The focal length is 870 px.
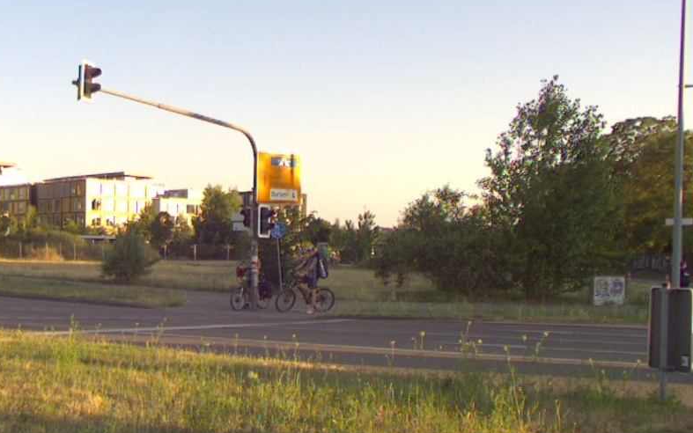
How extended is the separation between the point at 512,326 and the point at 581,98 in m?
14.9

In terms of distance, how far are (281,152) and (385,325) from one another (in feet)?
26.7

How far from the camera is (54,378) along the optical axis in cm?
805

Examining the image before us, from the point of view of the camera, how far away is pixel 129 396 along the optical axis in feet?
25.0

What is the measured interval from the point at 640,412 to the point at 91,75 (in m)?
16.4

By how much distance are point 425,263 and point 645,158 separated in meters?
56.4

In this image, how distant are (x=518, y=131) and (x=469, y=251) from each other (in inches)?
178

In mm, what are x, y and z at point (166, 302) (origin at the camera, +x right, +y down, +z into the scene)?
(-5727, 2634, 27552)

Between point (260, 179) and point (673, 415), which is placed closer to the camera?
point (673, 415)

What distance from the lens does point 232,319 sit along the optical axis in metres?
21.4

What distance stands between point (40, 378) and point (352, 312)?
1691 cm

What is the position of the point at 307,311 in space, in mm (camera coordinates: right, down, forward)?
(-1158, 2660, 25563)

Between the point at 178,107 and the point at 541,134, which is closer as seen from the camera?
the point at 178,107

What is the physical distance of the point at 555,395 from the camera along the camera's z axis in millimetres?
8745

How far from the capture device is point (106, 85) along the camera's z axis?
2179 centimetres

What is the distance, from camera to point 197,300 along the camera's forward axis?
1136 inches

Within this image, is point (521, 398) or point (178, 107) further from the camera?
point (178, 107)

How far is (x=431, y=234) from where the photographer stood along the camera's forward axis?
32.2 m

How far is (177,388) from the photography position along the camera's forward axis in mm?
7934

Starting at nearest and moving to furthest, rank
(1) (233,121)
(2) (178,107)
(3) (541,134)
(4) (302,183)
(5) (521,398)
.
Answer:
1. (5) (521,398)
2. (2) (178,107)
3. (1) (233,121)
4. (4) (302,183)
5. (3) (541,134)

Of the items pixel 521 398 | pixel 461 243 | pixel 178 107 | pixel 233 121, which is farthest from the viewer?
pixel 461 243

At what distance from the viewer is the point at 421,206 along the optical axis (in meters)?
33.0

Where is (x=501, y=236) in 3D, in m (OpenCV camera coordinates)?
(5.17, 0.70, 32.47)
